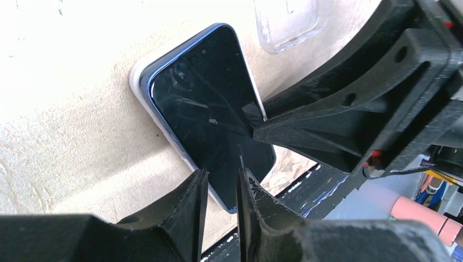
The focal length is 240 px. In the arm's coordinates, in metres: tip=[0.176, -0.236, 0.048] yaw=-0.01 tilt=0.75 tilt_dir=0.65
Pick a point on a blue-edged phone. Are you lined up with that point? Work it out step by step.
Blue-edged phone: at (191, 84)
Spot straight below the gripper: (203, 157)
Offset right in the image ≈ -0.006 m
Offset up in the image ≈ 0.052 m
Image right, in the arm's axes = (cos(yaw), sin(yaw)) = (cos(-0.01), sin(-0.01)) = (1.000, -0.010)
Image up, in the arm's axes = (-sin(yaw), cos(yaw)) = (0.010, 1.000)
Move = offset right · image right + offset up · image up = -0.006 · (1.000, -0.010) + 0.052 · (0.010, 1.000) = (-0.005, 0.052) m
New position = tip + move = (0.176, -0.236) + (-0.005, 0.052) = (0.171, -0.184) m
Distance to move = √((-0.005)² + 0.052²) = 0.052 m
Lined up (within 0.02 m)? 0.052 ≥ 0.02, so no
